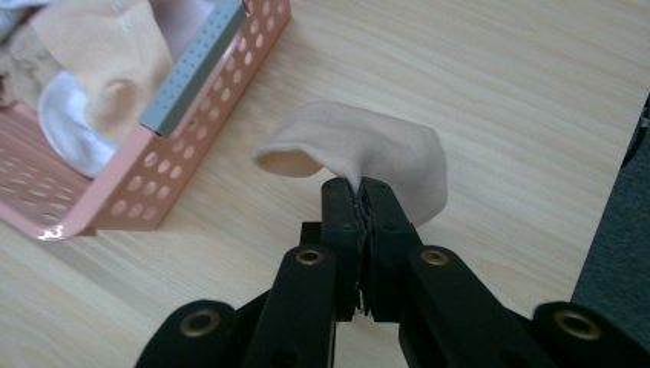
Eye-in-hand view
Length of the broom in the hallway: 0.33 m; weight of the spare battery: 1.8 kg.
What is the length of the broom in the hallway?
The broom in the hallway is 0.33 m long.

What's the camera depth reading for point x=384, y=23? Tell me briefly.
Roughly 25.1 centimeters.

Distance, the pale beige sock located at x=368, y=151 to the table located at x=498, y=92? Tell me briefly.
Estimated: 15.4 centimeters.

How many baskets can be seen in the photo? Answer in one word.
One

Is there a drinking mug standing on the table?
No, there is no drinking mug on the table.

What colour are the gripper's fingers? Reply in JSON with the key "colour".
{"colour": "black"}

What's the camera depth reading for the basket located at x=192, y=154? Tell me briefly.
21.9 centimeters or so.

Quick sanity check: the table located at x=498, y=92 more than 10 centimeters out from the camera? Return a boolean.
True

